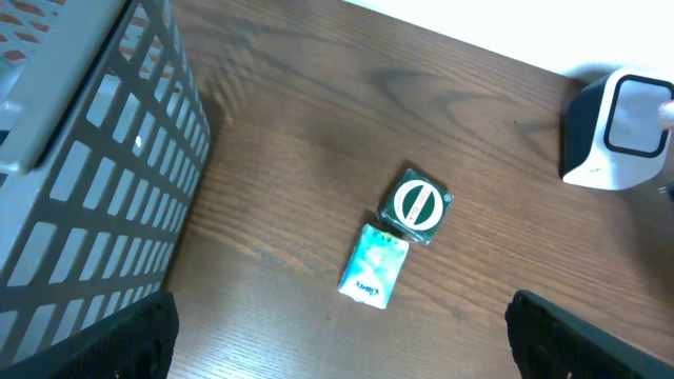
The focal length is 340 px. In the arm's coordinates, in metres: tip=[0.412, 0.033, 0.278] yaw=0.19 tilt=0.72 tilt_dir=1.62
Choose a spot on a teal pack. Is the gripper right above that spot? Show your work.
Teal pack: at (380, 251)
Where the gripper would land: (304, 287)
Offset right in the image ≈ 0.076 m
Offset up in the image ≈ 0.038 m
Image right, in the arm's axes = (cos(yaw), sin(yaw)) = (cos(0.19), sin(0.19)) = (0.982, 0.189)
Image up, in the arm's axes = (-sin(yaw), cos(yaw)) = (-0.189, 0.982)
Move = offset right * image right + offset up * image up = 0.076 * (0.982, 0.189) + 0.038 * (-0.189, 0.982) = (0.067, 0.052) m
New position = tip + move = (0.412, 0.033) + (0.067, 0.052) = (0.479, 0.085) m
Distance to move = sqrt(0.067^2 + 0.052^2) = 0.085 m
Lined up (within 0.02 m)? 0.085 >= 0.02, so no
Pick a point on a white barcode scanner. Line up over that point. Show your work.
White barcode scanner: at (616, 140)
Where the gripper would land: (304, 287)
Offset right in the image ≈ 0.333 m
Offset up in the image ≈ 0.161 m
Image right, in the arm's axes = (cos(yaw), sin(yaw)) = (cos(0.19), sin(0.19)) = (0.982, 0.189)
Image up, in the arm's axes = (-sin(yaw), cos(yaw)) = (-0.189, 0.982)
Move = offset right * image right + offset up * image up = 0.333 * (0.982, 0.189) + 0.161 * (-0.189, 0.982) = (0.297, 0.221) m
New position = tip + move = (0.412, 0.033) + (0.297, 0.221) = (0.709, 0.254) m
Distance to move = sqrt(0.297^2 + 0.221^2) = 0.370 m
Lined up before moving (within 0.02 m)? 0.370 >= 0.02, so no
